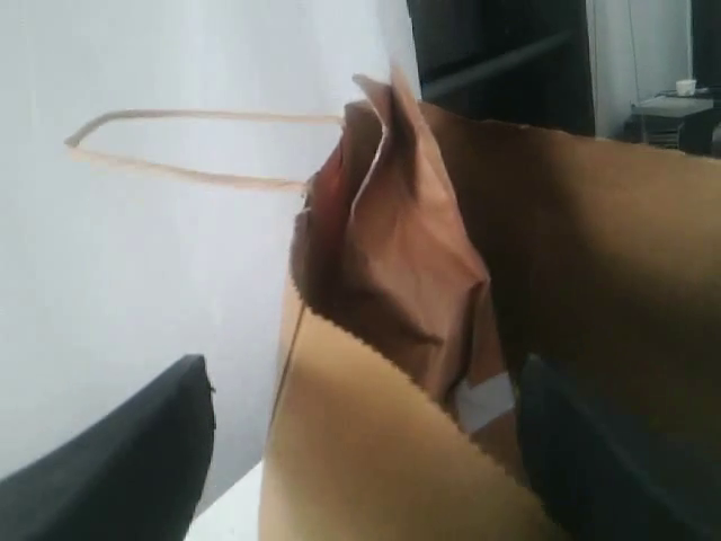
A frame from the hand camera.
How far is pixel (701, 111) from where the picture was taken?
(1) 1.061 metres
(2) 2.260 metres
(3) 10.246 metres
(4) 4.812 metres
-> 2
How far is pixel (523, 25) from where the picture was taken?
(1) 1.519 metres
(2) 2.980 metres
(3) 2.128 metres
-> 3
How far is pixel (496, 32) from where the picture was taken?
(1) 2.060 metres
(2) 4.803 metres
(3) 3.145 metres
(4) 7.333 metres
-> 1
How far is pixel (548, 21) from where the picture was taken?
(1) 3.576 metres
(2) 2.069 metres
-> 2
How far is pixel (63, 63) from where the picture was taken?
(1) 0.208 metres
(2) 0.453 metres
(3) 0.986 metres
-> 2
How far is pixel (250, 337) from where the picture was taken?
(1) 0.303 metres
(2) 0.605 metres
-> 2
